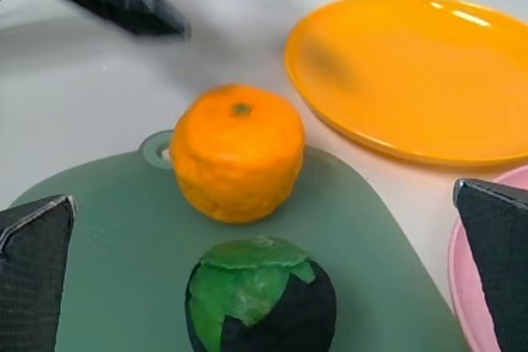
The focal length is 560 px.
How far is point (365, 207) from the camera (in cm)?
31.0
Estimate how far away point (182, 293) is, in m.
0.268
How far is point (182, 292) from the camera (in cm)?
26.8
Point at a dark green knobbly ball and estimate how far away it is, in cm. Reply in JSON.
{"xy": [261, 300], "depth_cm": 20.0}
